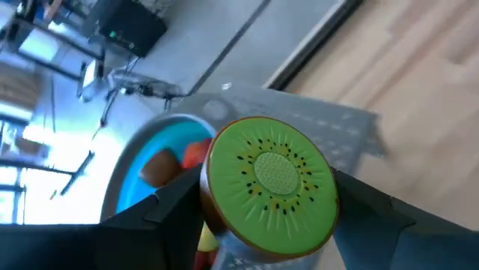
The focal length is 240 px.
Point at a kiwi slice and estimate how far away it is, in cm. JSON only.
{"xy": [272, 192], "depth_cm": 7.7}
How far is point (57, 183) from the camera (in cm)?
294.0
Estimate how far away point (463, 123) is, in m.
0.28
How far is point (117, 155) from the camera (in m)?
2.38
